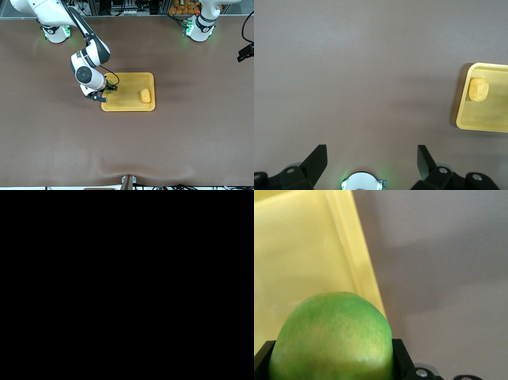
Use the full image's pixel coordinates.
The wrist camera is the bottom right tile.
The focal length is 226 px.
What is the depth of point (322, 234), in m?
0.22
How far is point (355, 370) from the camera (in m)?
0.12
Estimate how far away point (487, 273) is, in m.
0.23
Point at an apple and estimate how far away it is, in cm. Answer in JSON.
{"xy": [330, 348], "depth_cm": 11.6}
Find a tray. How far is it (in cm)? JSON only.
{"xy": [353, 234], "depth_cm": 19.6}
